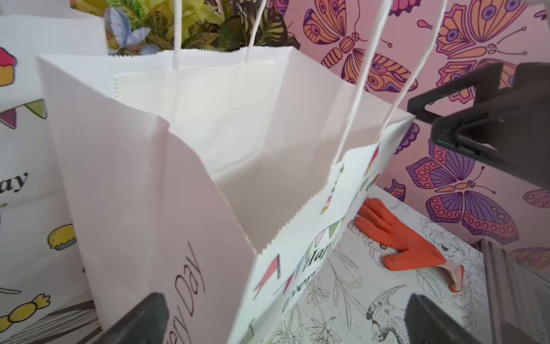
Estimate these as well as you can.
Operator: Give me the depth of the paper bag at pixel (x=157, y=197). In inches, please.
Robot: Its depth is about 4.8 inches.
Operator: Please report the distance between the lens and point (x=508, y=199). In inches, please.
Robot: 19.6 inches or so.
Operator: What's the straight distance from point (x=7, y=296) over to the paper bag at pixel (x=157, y=197) (inches)?
Robot: It's about 9.2 inches.
Operator: whether point (x=130, y=319) is farther from the viewer than point (x=515, y=28)
Write 1 for yes and 0 for no.
Robot: 0
Operator: point (x=7, y=296) further from lens than point (x=472, y=325)
Write 1 for yes and 0 for no.
Robot: 0
Operator: For this image, determine the depth of point (x=181, y=334). In inches, please.
Robot: About 5.5 inches from the camera.
